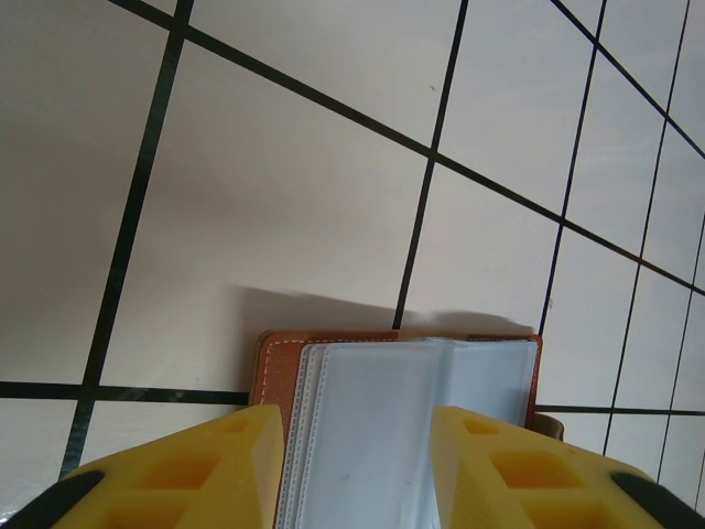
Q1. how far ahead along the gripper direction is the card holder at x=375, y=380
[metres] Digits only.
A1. 0.056

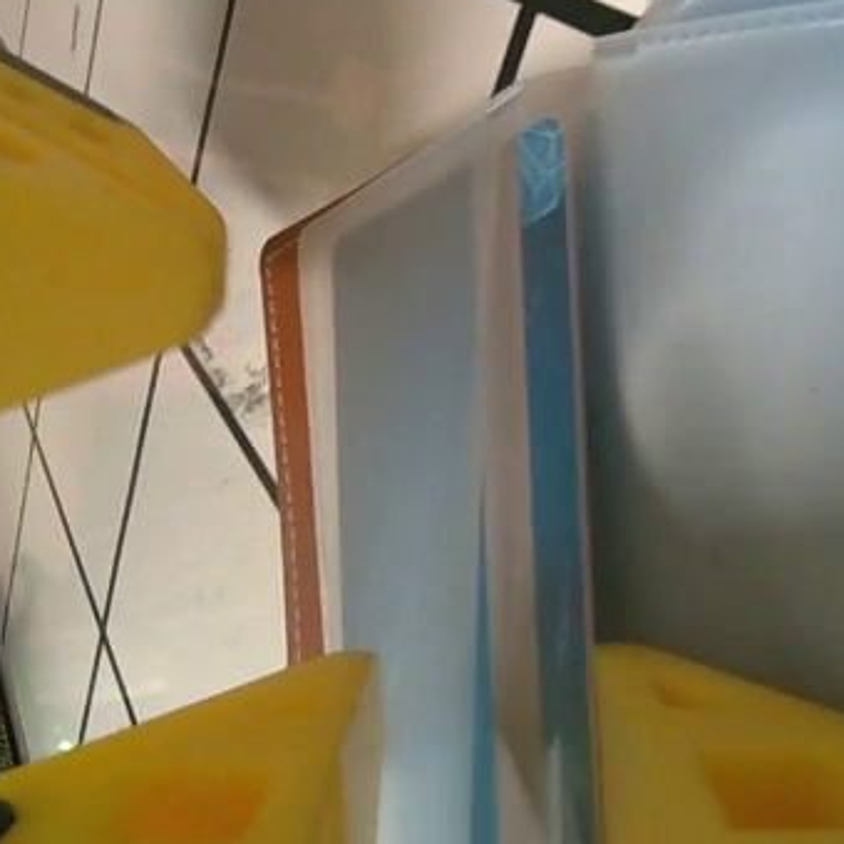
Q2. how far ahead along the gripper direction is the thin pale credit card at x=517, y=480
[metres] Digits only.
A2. 0.016

